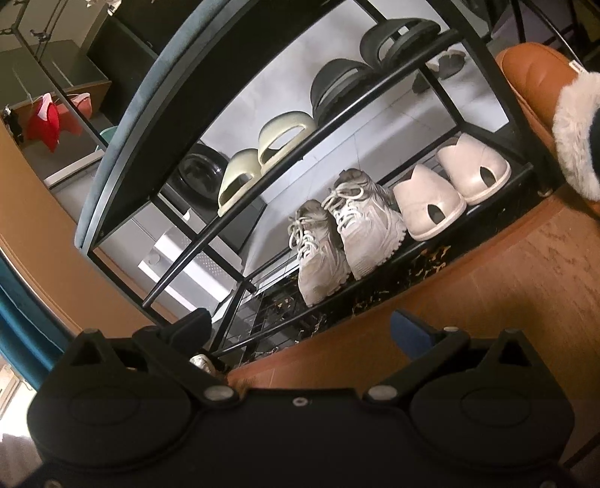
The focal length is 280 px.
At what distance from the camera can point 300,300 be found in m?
0.61

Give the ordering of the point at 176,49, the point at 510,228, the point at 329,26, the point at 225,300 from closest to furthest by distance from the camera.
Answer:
the point at 176,49 → the point at 510,228 → the point at 225,300 → the point at 329,26

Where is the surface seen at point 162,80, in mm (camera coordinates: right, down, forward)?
(-178, -212, 282)

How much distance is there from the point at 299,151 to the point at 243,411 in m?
0.31

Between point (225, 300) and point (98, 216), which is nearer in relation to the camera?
point (98, 216)

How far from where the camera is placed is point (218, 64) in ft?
1.12

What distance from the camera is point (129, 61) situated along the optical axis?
62.53 inches

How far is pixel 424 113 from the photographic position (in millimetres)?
912

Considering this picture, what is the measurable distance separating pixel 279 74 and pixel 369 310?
5.043 feet

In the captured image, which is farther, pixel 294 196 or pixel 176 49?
pixel 294 196

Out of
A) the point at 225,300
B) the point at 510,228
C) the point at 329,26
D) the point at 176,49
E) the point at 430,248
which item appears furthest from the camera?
the point at 329,26

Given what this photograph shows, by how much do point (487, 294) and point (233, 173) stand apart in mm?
405

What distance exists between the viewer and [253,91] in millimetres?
1531

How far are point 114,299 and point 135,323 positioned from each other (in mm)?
111

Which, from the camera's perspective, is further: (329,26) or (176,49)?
(329,26)

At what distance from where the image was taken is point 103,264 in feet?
1.70

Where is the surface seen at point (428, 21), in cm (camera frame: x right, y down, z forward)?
(15.9, -28.0, 23.8)

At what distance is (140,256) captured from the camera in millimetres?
1007

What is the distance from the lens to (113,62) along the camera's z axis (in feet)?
5.22

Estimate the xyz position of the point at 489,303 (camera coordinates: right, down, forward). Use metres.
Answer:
(0.217, 0.067, 0.267)

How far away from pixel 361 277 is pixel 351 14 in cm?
158.6

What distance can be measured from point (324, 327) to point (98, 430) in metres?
0.47

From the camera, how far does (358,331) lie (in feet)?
1.35
